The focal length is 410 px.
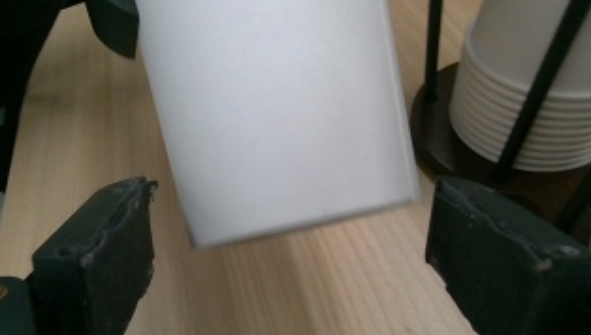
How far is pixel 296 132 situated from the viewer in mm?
107

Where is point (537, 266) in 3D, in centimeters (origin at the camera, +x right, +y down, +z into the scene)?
(3.9, 1.6, 6.9)

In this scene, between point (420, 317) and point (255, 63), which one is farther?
point (420, 317)

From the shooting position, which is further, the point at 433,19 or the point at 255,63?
the point at 433,19

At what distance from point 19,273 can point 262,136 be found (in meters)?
0.200

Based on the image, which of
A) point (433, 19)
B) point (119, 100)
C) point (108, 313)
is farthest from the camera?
point (119, 100)

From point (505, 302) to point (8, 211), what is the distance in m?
0.285

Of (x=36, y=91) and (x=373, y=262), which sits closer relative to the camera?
(x=373, y=262)

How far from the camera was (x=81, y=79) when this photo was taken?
33.4 cm

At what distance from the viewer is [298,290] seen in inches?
7.71

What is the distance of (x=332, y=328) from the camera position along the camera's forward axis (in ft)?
0.601

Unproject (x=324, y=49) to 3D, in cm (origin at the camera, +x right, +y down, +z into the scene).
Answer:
(0.7, -3.0, 10.7)

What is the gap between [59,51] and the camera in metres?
0.369

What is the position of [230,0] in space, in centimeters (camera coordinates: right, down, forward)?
(-1.7, -4.3, 10.4)

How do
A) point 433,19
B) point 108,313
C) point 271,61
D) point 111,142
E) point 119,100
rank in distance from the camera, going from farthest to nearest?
point 119,100, point 111,142, point 433,19, point 271,61, point 108,313

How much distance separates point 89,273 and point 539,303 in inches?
2.87

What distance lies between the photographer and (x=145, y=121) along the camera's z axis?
0.951ft

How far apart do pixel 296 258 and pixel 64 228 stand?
0.147 m

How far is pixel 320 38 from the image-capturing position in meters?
0.107

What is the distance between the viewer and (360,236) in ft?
0.690

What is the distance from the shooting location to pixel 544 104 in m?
0.177

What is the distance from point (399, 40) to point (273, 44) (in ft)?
0.740

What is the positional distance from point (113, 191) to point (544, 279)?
84mm
